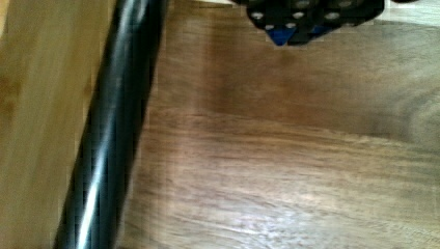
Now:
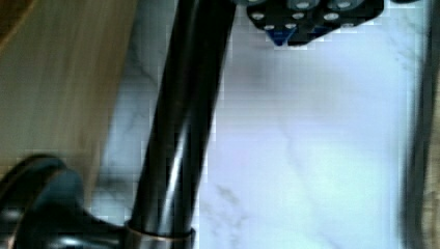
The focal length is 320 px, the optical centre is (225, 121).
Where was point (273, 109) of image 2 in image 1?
out of view
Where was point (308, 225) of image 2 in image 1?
out of view
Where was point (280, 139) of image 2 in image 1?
out of view
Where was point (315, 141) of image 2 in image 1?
out of view
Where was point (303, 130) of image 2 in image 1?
out of view
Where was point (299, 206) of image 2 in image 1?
out of view
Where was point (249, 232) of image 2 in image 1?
out of view
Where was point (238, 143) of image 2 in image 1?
out of view
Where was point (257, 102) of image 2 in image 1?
out of view
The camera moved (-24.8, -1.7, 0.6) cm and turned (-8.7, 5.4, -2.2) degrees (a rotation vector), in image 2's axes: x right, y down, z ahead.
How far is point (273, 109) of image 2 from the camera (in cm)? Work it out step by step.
Match in image 1: out of view, so can't triangulate
Depth ≈ 19.9 cm
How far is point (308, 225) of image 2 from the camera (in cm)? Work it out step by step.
Match in image 1: out of view, so can't triangulate
Depth ≈ 19.2 cm
